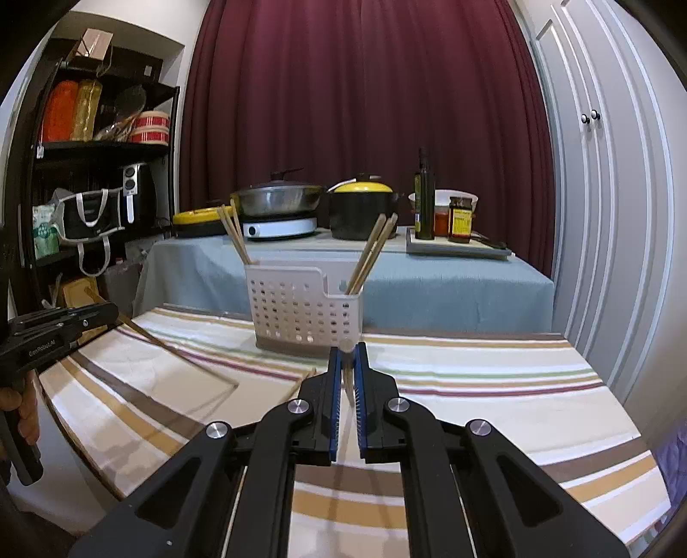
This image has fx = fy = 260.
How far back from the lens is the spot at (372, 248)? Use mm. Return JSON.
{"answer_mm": 313}
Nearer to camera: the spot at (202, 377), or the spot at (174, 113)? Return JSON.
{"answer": "spot at (202, 377)"}
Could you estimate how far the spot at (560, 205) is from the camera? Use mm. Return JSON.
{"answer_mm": 778}
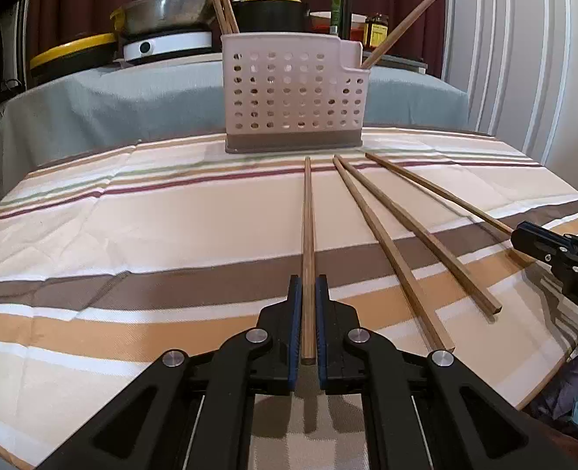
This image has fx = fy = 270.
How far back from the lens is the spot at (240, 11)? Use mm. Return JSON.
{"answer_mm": 503}
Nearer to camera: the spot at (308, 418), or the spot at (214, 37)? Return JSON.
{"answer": "spot at (308, 418)"}
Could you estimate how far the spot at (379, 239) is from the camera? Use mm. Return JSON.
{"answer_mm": 183}
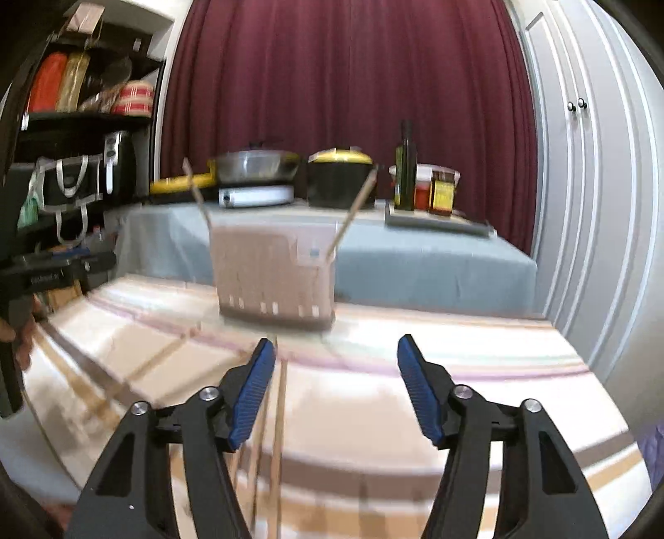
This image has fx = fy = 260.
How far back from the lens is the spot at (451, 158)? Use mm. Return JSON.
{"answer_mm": 881}
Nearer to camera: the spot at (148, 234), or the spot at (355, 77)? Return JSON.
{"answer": "spot at (148, 234)"}
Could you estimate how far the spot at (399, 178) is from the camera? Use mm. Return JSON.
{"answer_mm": 630}
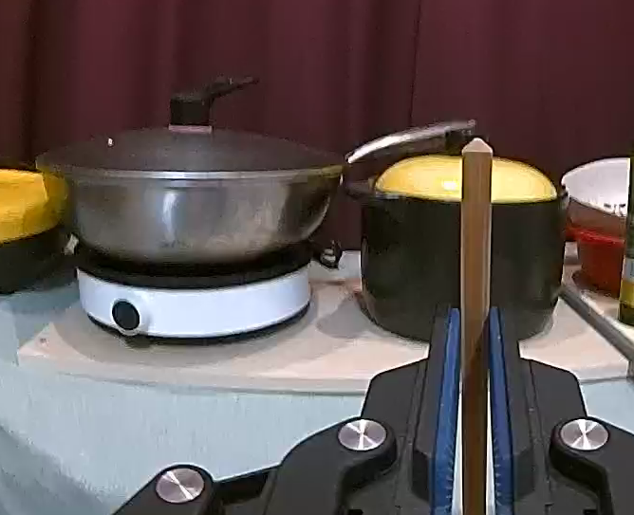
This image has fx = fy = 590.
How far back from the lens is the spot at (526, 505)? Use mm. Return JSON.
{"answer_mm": 69}
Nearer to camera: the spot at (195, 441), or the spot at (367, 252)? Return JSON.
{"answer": "spot at (195, 441)"}
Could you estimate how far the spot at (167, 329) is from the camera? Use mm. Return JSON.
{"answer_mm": 511}
